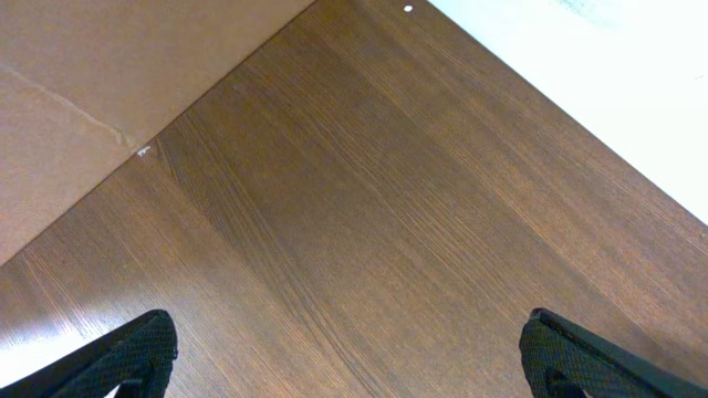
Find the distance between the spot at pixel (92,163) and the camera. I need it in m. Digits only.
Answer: 0.450
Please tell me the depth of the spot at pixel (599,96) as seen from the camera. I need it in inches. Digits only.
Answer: 16.3
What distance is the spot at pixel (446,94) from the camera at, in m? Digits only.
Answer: 0.473
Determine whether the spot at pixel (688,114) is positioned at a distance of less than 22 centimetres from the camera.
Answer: Nope
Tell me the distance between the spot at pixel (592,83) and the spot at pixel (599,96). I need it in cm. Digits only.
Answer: 2.0
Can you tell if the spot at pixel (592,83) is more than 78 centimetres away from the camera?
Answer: Nope
